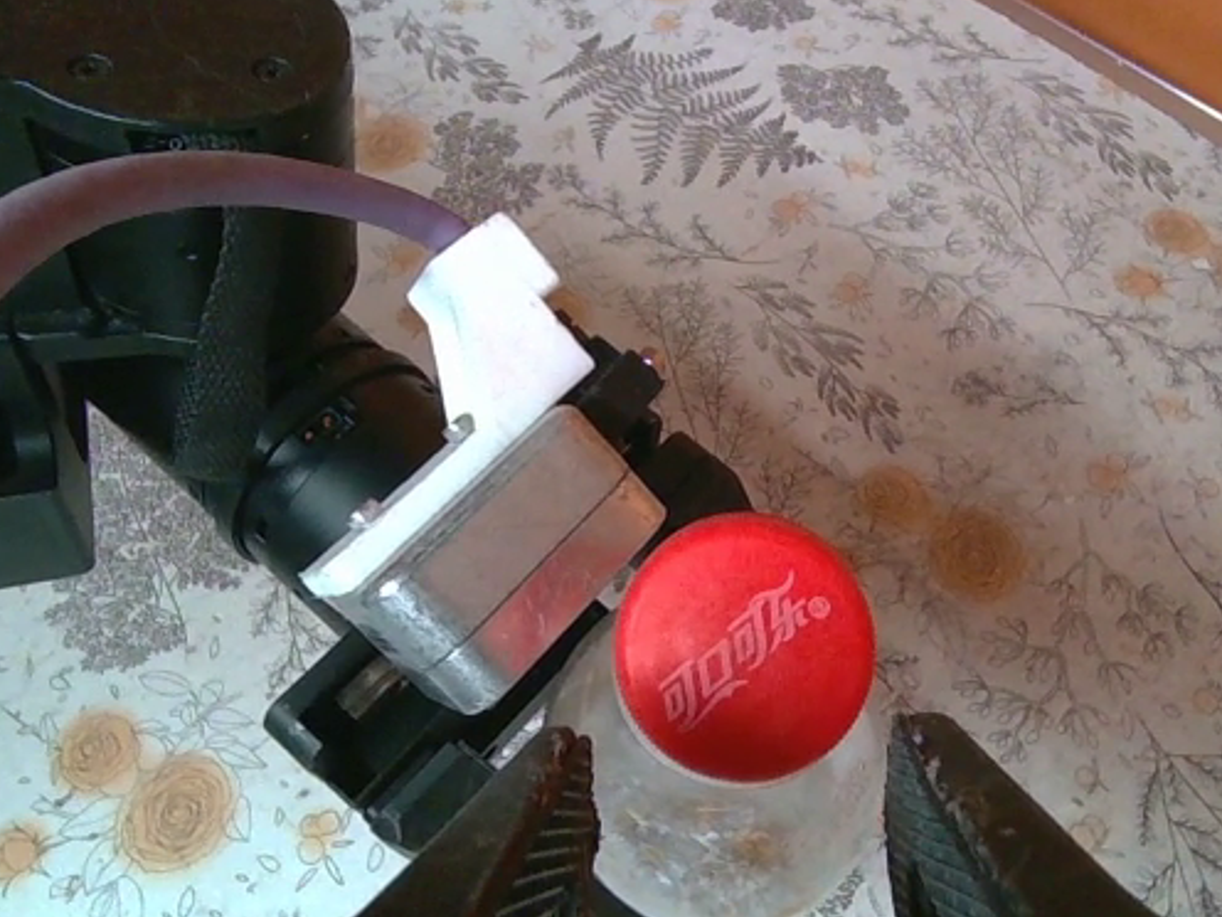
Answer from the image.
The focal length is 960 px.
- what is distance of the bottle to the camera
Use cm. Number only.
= 10.3
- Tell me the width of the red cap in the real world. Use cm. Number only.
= 2.8
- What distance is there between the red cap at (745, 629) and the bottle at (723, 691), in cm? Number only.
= 0.7
